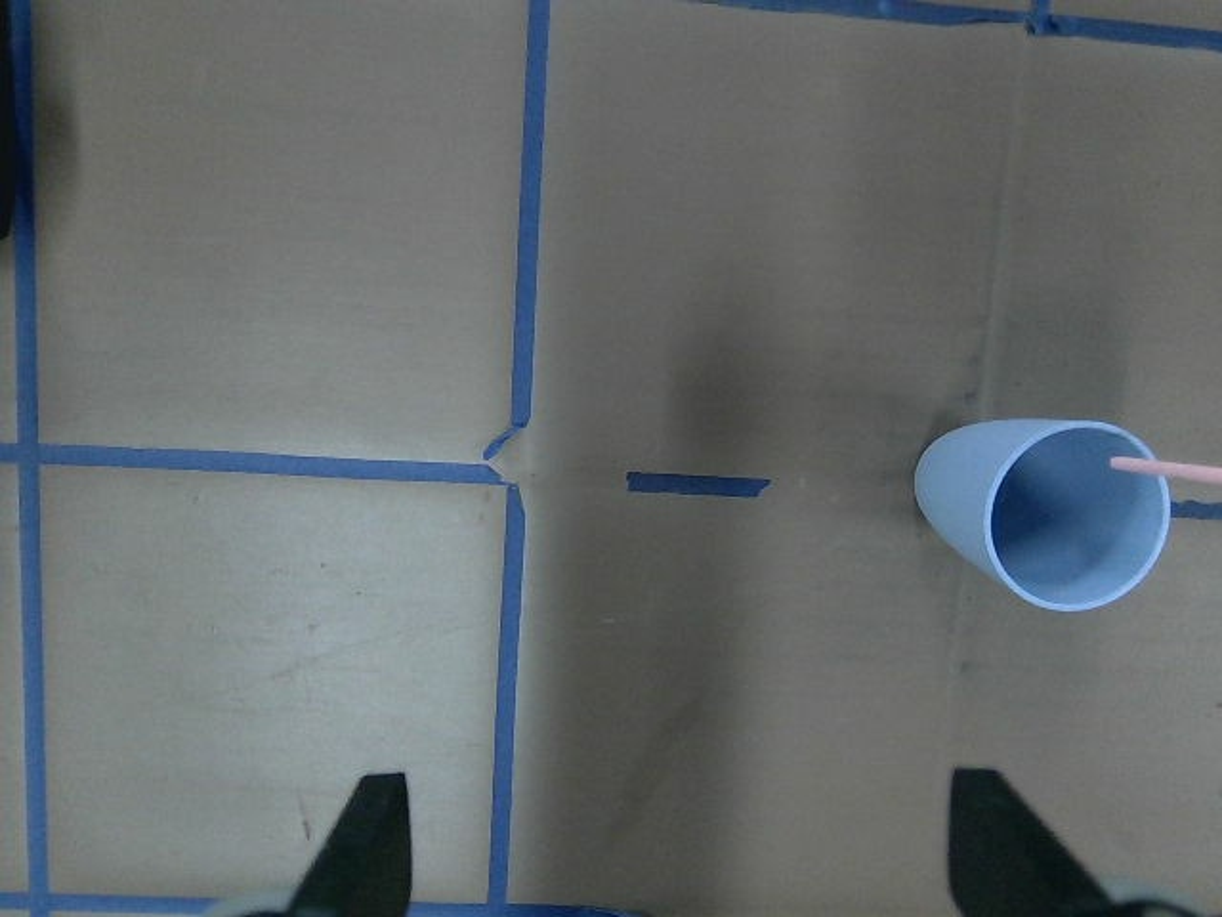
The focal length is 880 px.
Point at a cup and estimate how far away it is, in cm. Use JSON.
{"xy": [1020, 495], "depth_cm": 45.7}
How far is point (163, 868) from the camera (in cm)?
46.6
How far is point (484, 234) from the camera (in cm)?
43.4
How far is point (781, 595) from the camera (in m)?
0.466
